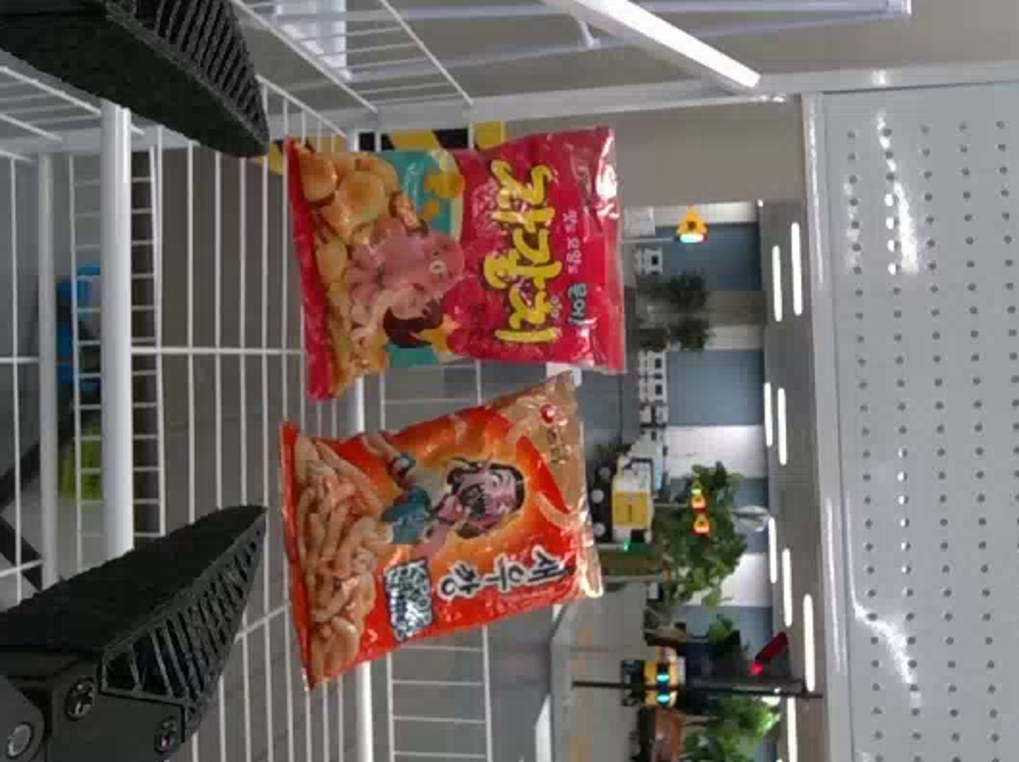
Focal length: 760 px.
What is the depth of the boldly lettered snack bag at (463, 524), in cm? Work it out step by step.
Physical span ≈ 20.0 cm
Opposite edges: (289, 558), (584, 502)
Span in pixels = √((584 - 289)² + (558 - 502)²) = 300 px
Depth = focal length · physical span / span in pixels = 760 · 20.0 / 300 = 50.7 cm
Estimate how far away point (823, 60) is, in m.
1.482
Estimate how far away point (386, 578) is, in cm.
49.0
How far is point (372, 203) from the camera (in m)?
0.490
